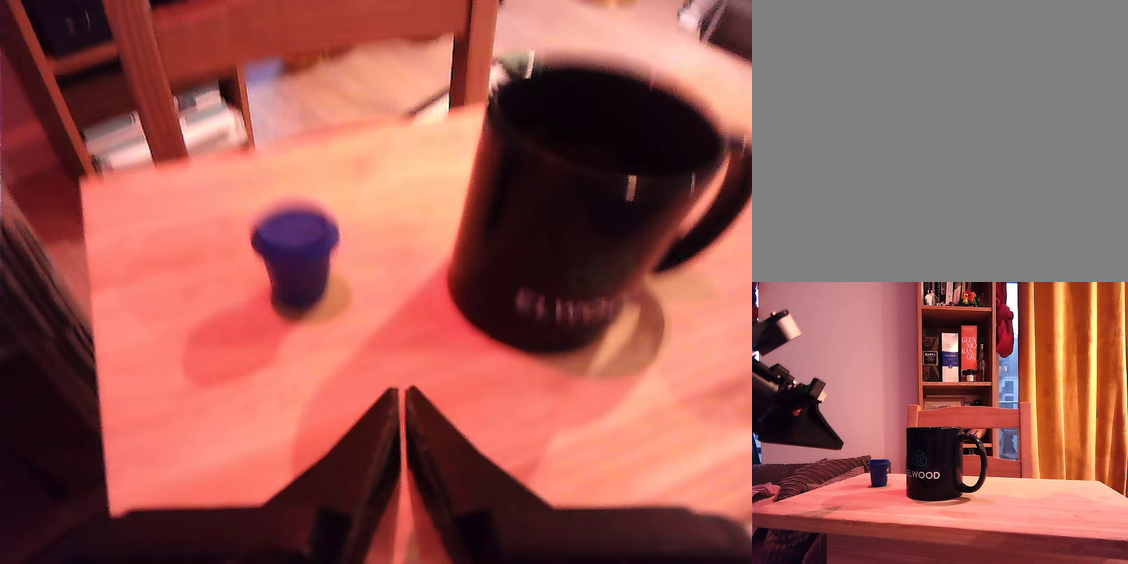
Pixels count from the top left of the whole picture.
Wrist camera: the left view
I need the width of the dark blue capsule at pixel [295, 253]. [metres] No need to be exact.
0.03m
